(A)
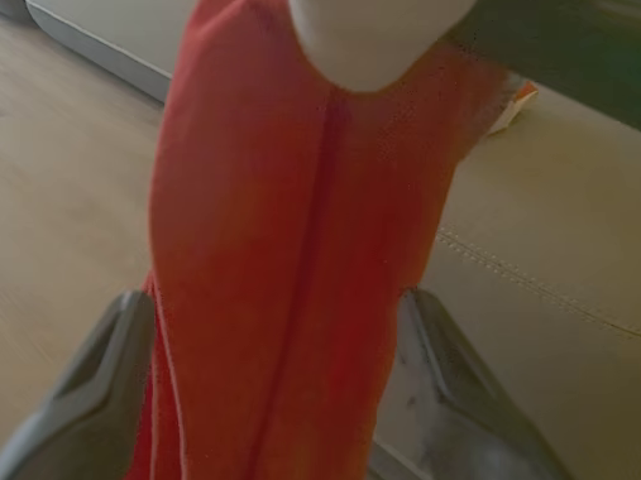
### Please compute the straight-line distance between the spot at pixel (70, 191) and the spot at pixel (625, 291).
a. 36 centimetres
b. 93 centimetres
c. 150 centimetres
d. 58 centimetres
b.

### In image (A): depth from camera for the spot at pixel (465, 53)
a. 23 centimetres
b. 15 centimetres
b.

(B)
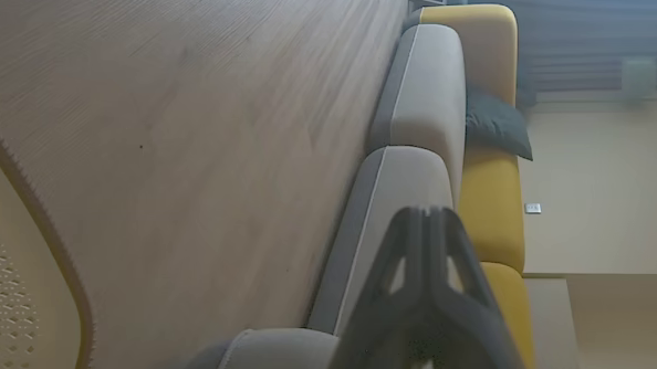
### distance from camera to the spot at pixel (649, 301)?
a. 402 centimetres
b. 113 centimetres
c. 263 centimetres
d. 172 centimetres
c.

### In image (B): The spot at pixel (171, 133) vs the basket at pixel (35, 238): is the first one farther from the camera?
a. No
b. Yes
b.

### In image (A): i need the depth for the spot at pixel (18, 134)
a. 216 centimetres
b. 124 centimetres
b.

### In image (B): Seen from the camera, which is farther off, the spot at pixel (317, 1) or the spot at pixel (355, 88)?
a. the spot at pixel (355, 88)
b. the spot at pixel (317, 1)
a.

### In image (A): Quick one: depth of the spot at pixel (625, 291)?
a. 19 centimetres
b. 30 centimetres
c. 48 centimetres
c.

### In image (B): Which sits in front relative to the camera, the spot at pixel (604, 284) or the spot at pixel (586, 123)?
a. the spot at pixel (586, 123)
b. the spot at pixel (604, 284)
b.

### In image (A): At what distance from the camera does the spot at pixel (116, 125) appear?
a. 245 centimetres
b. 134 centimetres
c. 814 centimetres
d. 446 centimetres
b.

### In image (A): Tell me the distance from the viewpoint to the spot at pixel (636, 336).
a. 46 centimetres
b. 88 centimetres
a.

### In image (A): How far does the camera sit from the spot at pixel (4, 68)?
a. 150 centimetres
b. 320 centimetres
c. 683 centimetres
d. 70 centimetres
a.

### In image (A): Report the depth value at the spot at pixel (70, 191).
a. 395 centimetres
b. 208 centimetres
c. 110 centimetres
c.

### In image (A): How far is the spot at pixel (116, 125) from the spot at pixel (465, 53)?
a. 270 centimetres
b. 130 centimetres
b.

